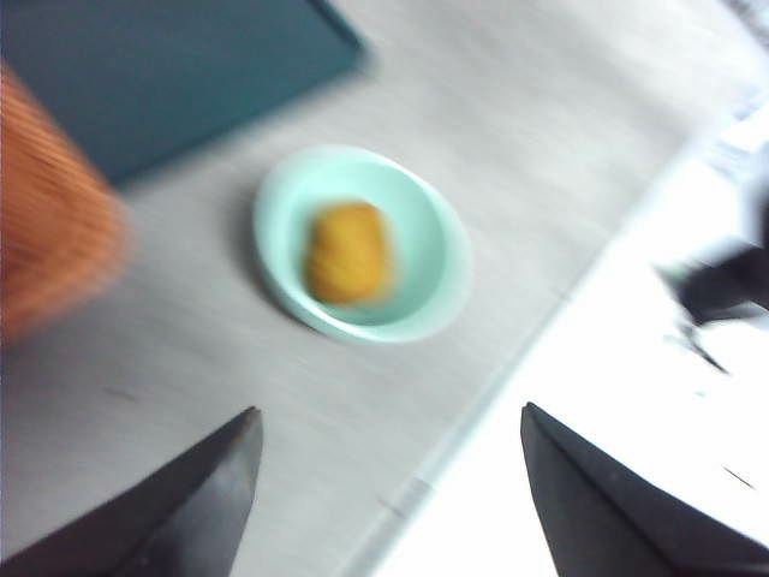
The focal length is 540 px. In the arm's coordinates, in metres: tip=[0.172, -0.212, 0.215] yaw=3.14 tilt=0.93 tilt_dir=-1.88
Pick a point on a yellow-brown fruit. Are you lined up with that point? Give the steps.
Yellow-brown fruit: pixel (350, 251)
Spot straight below the gripper: (254, 522)
Offset right in the picture ≈ 0.030 m
Offset up in the picture ≈ 0.140 m
Picture right, in the arm's axes = (cos(yaw), sin(yaw)) = (cos(3.14), sin(3.14)) = (-1.000, 0.002)
Picture up, in the arm's axes = (-sin(yaw), cos(yaw)) = (-0.002, -1.000)
Move = offset right × picture right + offset up × picture up = 0.030 × (-1.000, 0.002) + 0.140 × (-0.002, -1.000) = (-0.030, -0.140) m
Goal = tip + move = (0.172, -0.212) + (-0.030, -0.140) = (0.142, -0.352) m
Length of the move = √((-0.030)² + (-0.140)²) = 0.143 m
Lined up (within 0.02 m)? 0.143 ≥ 0.02, so no
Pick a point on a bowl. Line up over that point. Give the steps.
Bowl: pixel (451, 257)
Spot straight below the gripper: (254, 522)
Offset right in the picture ≈ 0.095 m
Offset up in the picture ≈ 0.149 m
Picture right, in the arm's axes = (cos(yaw), sin(yaw)) = (cos(3.14), sin(3.14)) = (-1.000, 0.002)
Picture up, in the arm's axes = (-sin(yaw), cos(yaw)) = (-0.002, -1.000)
Move = offset right × picture right + offset up × picture up = 0.095 × (-1.000, 0.002) + 0.149 × (-0.002, -1.000) = (-0.095, -0.149) m
Goal = tip + move = (0.172, -0.212) + (-0.095, -0.149) = (0.077, -0.361) m
Length of the move = √((-0.095)² + (-0.149)²) = 0.177 m
Lined up to begin with (within 0.02 m)? 0.177 ≥ 0.02, so no
